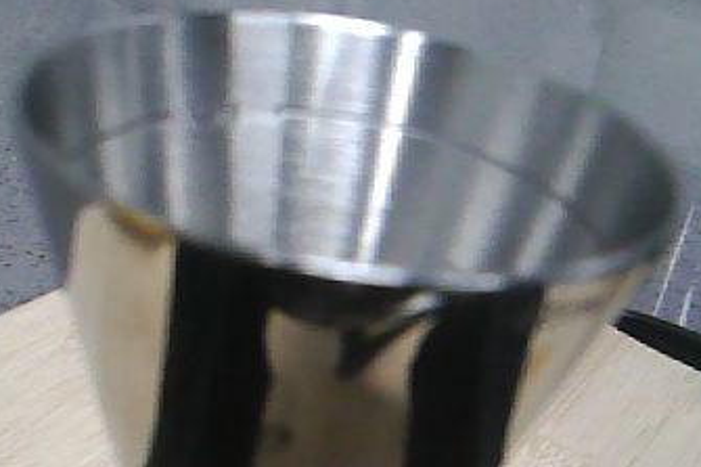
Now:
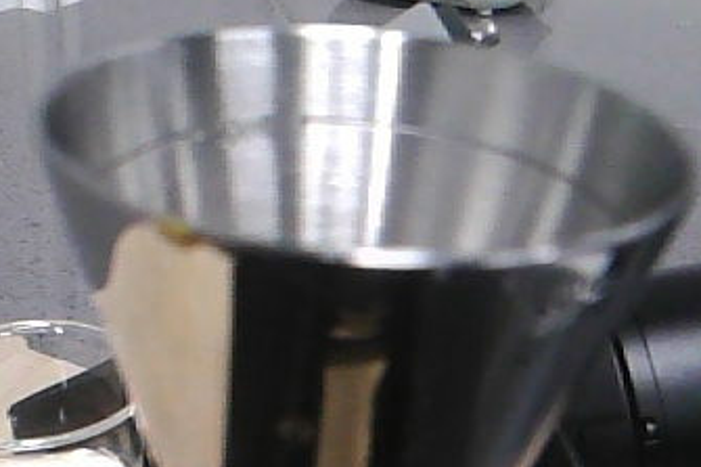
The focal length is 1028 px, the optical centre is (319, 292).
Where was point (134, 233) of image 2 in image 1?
moved
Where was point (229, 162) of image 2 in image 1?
moved
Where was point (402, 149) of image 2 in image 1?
moved
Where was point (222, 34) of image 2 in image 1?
moved
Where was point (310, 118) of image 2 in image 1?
moved
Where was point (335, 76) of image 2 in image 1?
moved
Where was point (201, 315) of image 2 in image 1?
moved
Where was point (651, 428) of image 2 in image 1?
moved
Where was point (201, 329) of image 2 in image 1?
moved
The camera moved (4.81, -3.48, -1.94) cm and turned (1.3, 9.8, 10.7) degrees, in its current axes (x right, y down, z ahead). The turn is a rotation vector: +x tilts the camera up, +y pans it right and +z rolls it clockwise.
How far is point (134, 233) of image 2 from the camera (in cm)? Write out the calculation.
Match in image 1: it moved, so can't triangulate
Estimated depth: about 6.4 cm
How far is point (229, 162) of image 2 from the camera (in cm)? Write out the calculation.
Match in image 1: it moved, so can't triangulate
Estimated depth: about 9.9 cm
